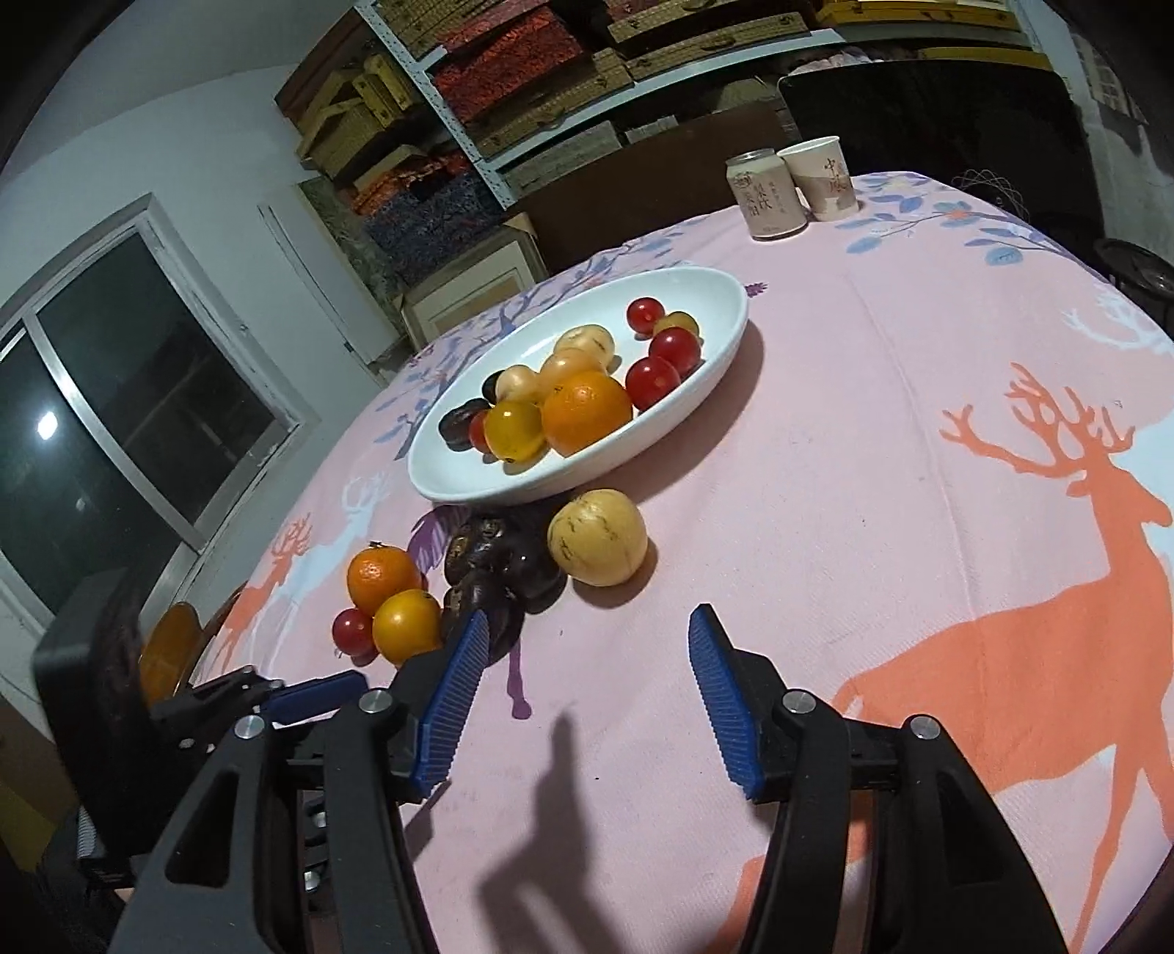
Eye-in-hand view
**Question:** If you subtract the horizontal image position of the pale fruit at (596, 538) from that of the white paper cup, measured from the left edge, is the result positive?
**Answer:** yes

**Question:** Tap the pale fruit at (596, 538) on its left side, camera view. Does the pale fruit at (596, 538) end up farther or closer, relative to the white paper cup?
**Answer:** closer

